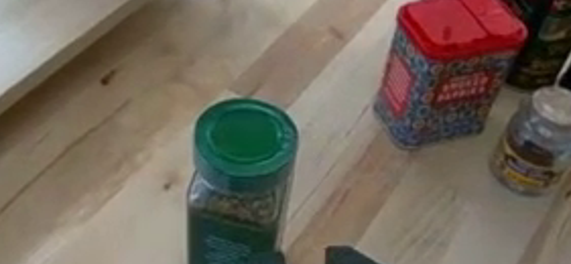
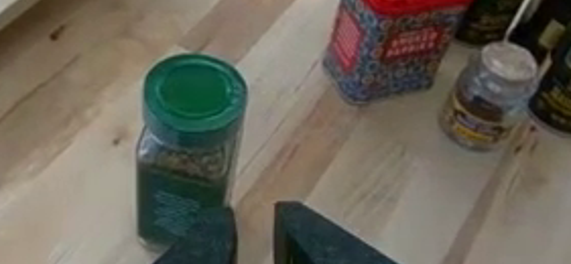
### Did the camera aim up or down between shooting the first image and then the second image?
down

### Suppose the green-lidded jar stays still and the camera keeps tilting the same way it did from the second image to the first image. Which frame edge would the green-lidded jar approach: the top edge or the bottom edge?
the bottom edge

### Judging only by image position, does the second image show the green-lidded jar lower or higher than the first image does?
higher

